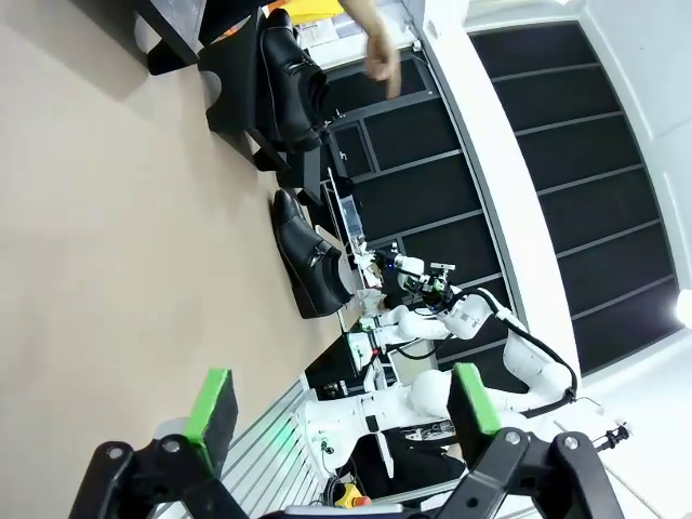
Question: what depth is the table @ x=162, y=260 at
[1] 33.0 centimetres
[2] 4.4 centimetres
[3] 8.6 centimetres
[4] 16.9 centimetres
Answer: [1] 33.0 centimetres

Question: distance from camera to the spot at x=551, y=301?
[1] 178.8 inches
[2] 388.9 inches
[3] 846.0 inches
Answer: [1] 178.8 inches

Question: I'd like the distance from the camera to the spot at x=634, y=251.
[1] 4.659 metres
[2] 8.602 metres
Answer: [1] 4.659 metres

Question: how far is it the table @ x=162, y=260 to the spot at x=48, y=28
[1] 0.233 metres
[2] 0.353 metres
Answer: [1] 0.233 metres

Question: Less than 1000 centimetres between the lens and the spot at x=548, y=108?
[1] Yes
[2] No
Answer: [1] Yes

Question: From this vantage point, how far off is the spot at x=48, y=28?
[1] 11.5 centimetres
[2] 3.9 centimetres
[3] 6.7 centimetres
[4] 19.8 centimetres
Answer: [4] 19.8 centimetres

